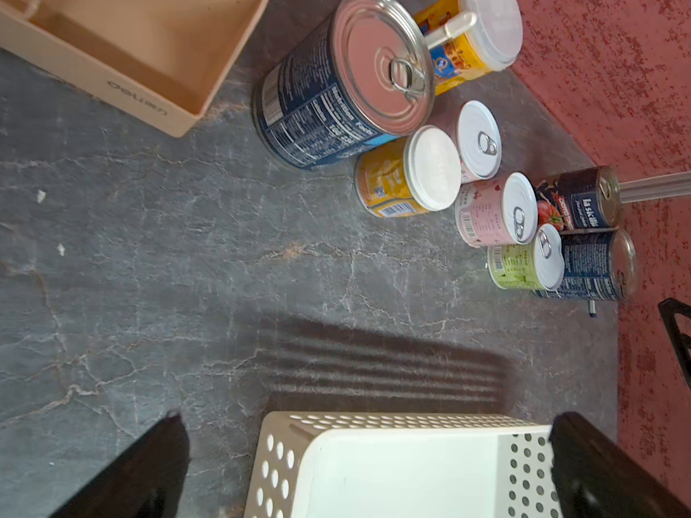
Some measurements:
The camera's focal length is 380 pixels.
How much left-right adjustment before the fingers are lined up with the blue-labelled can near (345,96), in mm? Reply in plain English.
Laterally, the blue-labelled can near (345,96) lies away from the gripper tips by 14mm left.
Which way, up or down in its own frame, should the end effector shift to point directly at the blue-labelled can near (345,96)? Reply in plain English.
To aim directly at the blue-labelled can near (345,96), the end effector must shift, in its own frame, up.
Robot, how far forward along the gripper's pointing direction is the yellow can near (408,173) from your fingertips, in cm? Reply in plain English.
Along where the gripper points, the separation between its tips and the yellow can near (408,173) is 21.9cm.
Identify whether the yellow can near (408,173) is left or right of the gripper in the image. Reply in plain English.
To reach the yellow can near (408,173), the hand has to go right.
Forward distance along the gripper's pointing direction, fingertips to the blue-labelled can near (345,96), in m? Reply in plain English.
In the gripper's forward direction, the gap from the tips to the blue-labelled can near (345,96) measures 0.160m.
